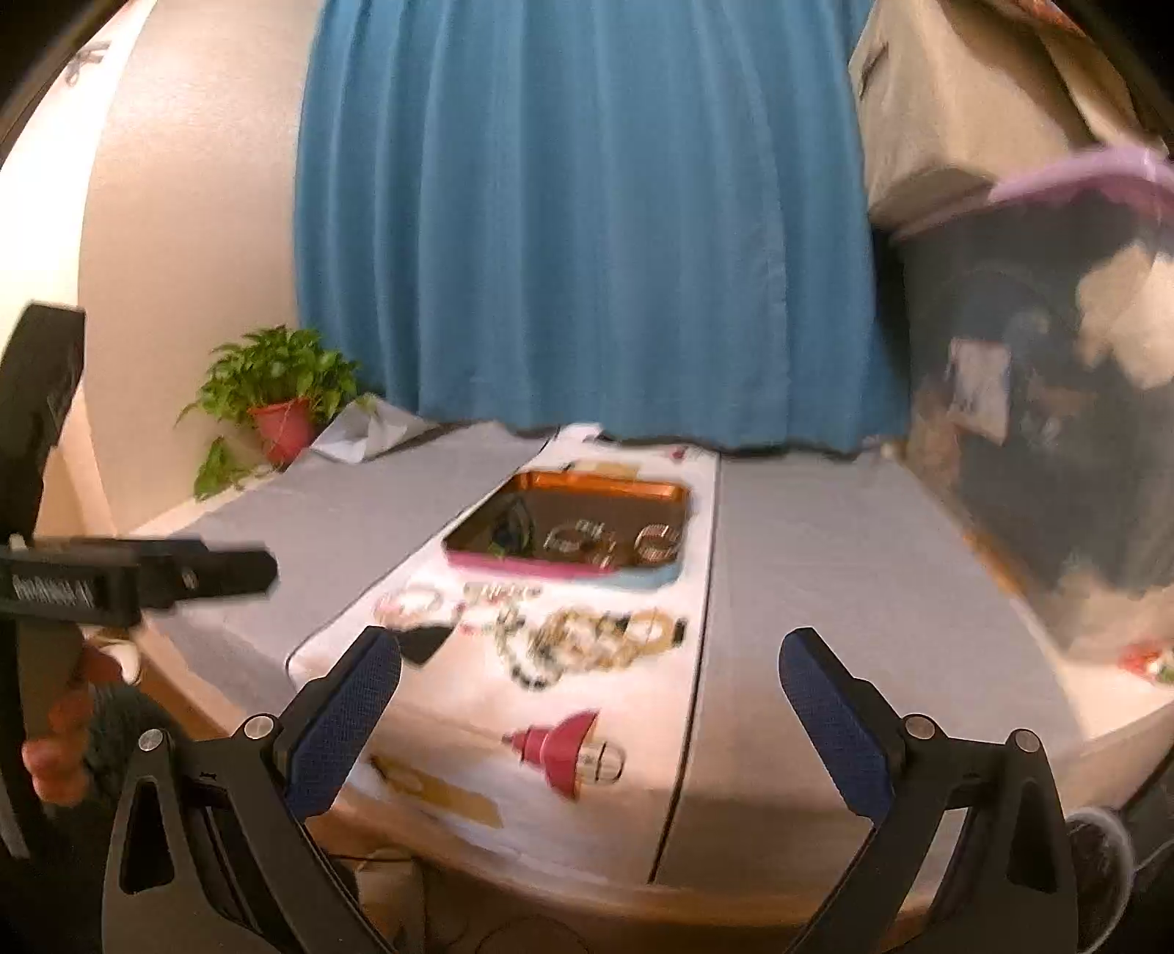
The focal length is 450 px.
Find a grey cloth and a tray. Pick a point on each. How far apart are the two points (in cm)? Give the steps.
Grey cloth: at (336, 525), depth: about 55.7 cm
Tray: at (503, 534), depth: about 47.6 cm
Difference across the image: about 25.9 cm
Depth difference = 55.7 - 47.6 = 8.1 cm
Distance = sqrt(difference across the image^2 + depth difference^2) = sqrt(25.9^2 + 8.1^2) = 27.1 cm
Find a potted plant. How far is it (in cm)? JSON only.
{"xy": [275, 382], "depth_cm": 73.6}
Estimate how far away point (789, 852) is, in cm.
20.9
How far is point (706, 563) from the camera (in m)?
0.448
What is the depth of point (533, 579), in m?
0.431
